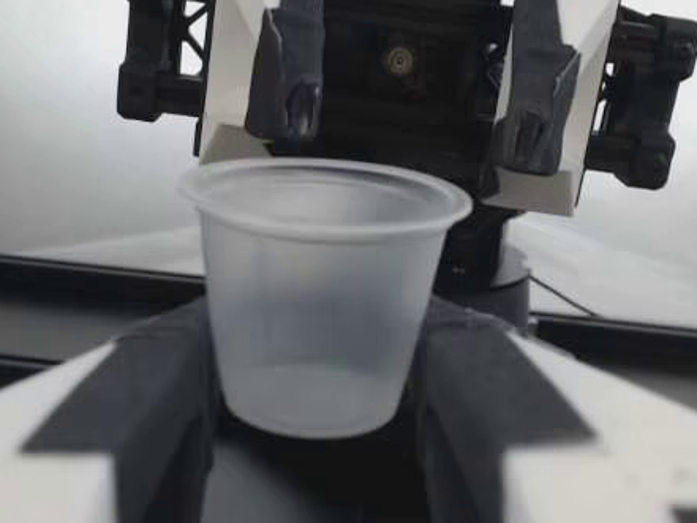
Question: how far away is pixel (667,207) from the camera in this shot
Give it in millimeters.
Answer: approx. 886 millimeters

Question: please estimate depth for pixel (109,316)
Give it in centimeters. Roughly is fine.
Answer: approx. 72 centimeters

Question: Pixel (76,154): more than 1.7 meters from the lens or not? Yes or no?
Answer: no

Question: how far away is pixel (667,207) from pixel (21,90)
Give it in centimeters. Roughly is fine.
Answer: approx. 56 centimeters

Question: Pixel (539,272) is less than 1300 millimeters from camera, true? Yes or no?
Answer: yes

